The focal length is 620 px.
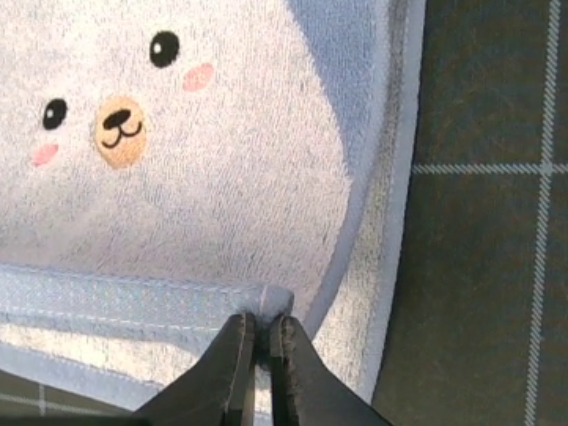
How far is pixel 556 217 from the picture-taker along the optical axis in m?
0.200

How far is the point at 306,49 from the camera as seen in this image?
0.223m

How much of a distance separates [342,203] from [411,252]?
3.0cm

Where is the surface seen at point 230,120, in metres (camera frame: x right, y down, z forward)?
(-0.020, -0.034, 0.232)

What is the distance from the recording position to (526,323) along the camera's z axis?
20.4 centimetres

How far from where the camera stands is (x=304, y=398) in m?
0.093

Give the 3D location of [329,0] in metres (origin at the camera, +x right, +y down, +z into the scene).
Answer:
(0.016, -0.073, 0.218)

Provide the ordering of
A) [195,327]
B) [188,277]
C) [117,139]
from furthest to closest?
1. [117,139]
2. [188,277]
3. [195,327]

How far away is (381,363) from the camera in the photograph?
8.76 inches

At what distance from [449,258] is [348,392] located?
12.6 cm

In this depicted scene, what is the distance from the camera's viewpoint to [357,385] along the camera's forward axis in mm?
222

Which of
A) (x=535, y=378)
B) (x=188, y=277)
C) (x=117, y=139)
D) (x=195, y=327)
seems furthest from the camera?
(x=117, y=139)

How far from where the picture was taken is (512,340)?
206 millimetres

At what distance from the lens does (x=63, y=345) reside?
0.867 feet

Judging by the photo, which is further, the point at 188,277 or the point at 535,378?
the point at 188,277

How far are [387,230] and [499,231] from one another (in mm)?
37

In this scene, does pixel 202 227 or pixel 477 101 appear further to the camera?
pixel 202 227

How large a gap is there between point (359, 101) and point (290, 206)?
1.71 inches

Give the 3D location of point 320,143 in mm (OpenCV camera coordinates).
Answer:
(13, -24, 220)

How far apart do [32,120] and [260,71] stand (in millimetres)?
105

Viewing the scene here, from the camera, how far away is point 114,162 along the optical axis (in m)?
0.247

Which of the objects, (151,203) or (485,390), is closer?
(485,390)

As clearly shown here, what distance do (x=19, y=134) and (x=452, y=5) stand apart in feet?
0.593
